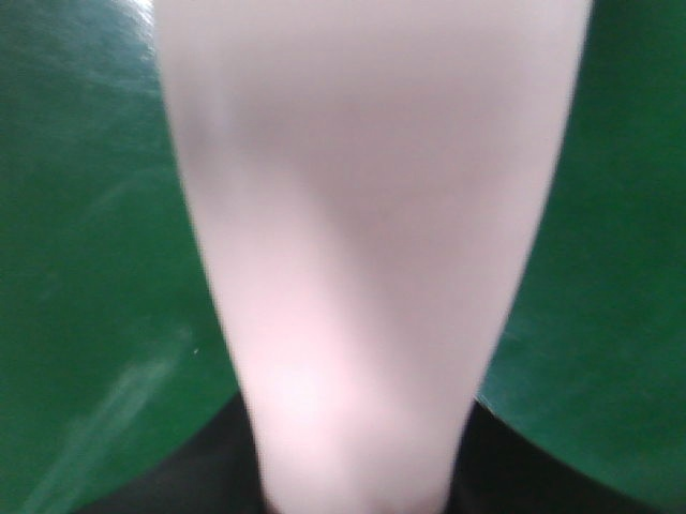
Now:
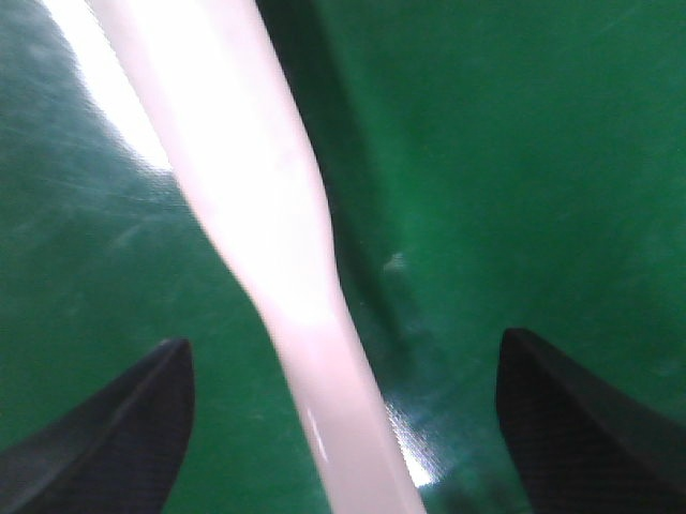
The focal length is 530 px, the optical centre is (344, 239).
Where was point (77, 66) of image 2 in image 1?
out of view
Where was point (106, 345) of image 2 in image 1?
[95, 337]
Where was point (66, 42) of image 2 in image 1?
out of view
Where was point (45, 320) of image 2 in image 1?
[14, 304]
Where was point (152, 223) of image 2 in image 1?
[147, 181]
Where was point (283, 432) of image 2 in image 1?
hidden
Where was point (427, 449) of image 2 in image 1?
hidden
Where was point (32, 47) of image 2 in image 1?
out of view
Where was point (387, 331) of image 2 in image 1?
hidden
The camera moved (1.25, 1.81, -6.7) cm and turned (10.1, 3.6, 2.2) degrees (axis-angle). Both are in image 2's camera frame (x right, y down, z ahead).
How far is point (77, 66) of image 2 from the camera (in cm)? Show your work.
In image 1: out of view, so can't triangulate
Depth by eye: about 19.6 cm
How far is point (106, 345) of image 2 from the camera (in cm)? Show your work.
In image 1: (95, 337)
Lens distortion: small
With the camera's turn undone = (95, 337) rotated by (-10.1, -3.6, -2.2) degrees = (45, 454)
Parallax in y = 454 - 345 = 109 px
Pixels from centre = 454 - 239 = 215 px
Depth = (focal length * move down - pixels from centre * move ahead) / parallax = (530 * 1.81 - 215 * (-6.7)) / 109 = (959.3 - (-1440.5)) / 109 = 2399.8 / 109 = 22.0 cm
